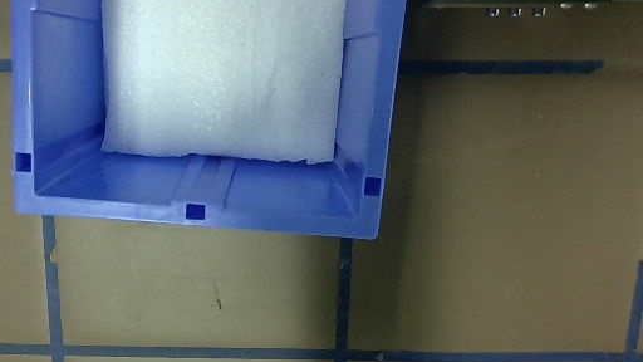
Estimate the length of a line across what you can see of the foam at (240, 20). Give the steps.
Actual size ≈ 15.9 cm
Edge pixels: (104, 20), (343, 20)
Size in pixels = 343 − 104 = 239 px
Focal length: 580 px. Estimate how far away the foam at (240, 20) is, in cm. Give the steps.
Depth = focal length × actual size ÷ size in pixels = 580 × 15.9 ÷ 239 = 38.6 cm
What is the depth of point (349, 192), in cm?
34.7
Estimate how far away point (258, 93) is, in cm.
40.1
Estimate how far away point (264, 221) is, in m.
0.319
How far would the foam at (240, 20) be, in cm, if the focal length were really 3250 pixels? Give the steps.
Depth = focal length × actual size ÷ size in pixels = 3250 × 15.9 ÷ 239 = 216.2 cm
